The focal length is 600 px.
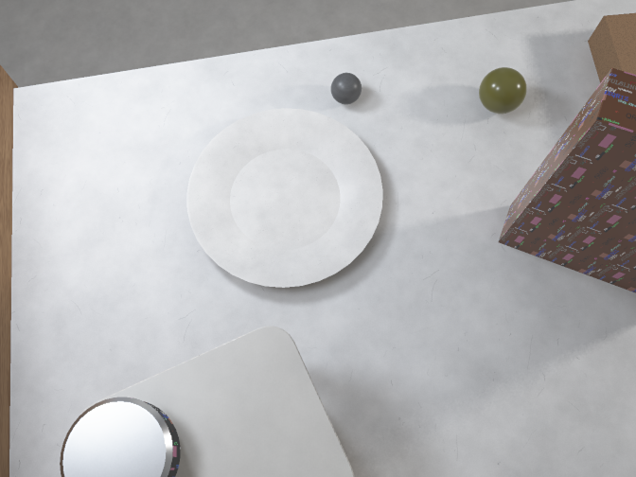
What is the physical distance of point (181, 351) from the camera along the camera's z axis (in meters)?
0.67

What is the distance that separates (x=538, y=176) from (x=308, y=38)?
49.76 inches

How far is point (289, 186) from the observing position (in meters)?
0.74

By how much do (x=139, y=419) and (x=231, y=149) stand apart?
0.39 m

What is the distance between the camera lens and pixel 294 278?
0.69 metres

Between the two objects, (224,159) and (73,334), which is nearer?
(73,334)

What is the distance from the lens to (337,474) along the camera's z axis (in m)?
0.47

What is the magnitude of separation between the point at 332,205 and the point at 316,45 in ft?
0.79

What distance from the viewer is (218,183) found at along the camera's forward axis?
2.416 feet

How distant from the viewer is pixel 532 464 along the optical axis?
0.63 metres

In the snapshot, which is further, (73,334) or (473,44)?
(473,44)

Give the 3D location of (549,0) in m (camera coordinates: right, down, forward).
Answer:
(0.678, -0.699, 1.784)

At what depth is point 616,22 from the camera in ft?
2.52

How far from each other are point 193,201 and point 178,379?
282mm

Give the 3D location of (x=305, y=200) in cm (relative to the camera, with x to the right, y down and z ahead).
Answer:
(-1.6, -4.7, 73.4)

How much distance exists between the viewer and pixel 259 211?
0.73m

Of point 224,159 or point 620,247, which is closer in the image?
point 620,247
